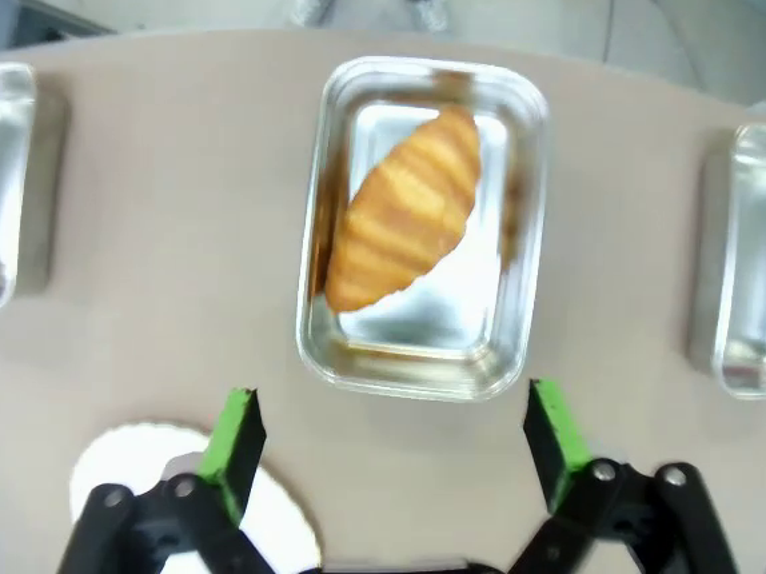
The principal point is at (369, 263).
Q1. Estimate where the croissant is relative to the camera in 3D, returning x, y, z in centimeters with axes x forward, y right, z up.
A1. (26.0, 2.2, 2.8)

